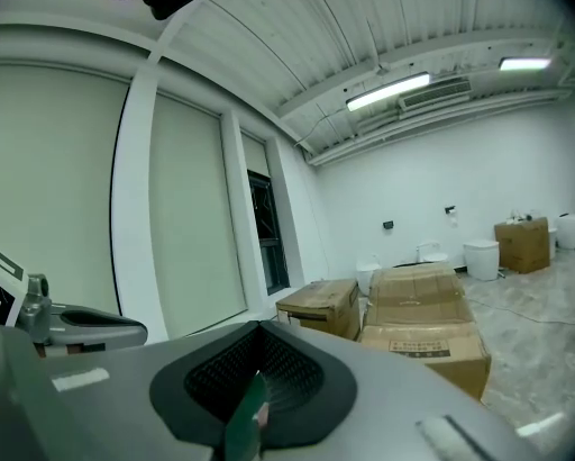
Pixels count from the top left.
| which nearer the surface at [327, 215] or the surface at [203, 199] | the surface at [203, 199] |
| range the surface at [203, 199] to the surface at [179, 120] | 0.80 meters |
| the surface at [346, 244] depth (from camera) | 3.07 meters |
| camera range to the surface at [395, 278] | 0.94 meters |
